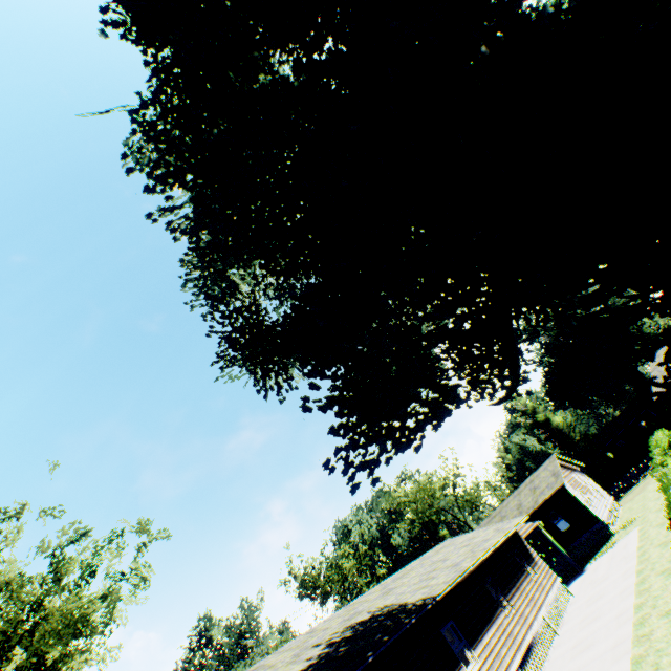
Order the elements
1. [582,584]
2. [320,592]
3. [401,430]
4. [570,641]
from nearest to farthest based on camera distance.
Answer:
[401,430], [570,641], [582,584], [320,592]

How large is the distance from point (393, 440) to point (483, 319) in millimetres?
4899

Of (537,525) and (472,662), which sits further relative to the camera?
(537,525)

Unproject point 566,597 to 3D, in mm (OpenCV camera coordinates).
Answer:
(15030, 17007, 21812)

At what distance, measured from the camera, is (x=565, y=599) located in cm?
2114

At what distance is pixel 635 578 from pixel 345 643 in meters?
14.4

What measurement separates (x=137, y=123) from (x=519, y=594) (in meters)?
28.0

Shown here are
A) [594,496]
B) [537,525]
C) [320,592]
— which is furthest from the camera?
[320,592]

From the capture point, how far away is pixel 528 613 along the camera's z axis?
17.3m

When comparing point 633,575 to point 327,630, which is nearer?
point 327,630

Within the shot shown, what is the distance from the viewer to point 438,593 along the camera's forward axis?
44.0 feet

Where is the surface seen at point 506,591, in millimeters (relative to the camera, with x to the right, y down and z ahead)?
(9085, 13586, 17781)

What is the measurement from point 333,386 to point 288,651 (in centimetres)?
1148

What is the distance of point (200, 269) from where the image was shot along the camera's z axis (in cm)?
1941

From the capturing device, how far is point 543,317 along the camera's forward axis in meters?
9.52

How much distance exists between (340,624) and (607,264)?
17.0 metres

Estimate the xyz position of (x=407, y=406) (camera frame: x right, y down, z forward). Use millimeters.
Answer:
(2549, 2511, 11906)

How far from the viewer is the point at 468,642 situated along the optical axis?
45.6ft

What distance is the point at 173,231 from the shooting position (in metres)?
13.1

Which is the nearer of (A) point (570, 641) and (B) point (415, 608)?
(B) point (415, 608)

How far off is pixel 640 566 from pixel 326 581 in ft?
167

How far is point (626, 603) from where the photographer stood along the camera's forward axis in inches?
565

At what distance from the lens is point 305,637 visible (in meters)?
14.7
